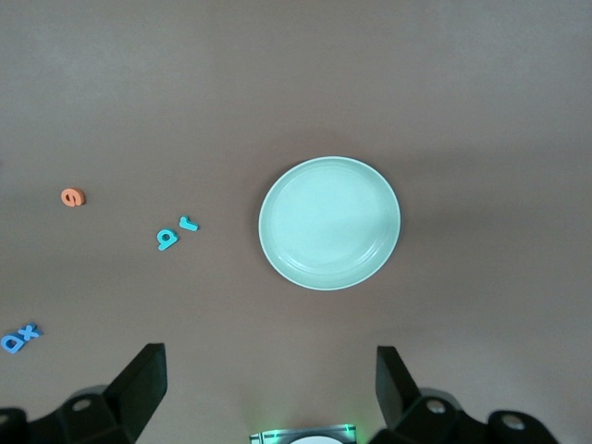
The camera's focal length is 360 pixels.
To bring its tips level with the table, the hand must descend 355 millimeters.
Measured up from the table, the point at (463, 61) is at 0 millimeters.
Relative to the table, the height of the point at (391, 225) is 18 millimeters.
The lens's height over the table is 490 millimeters.
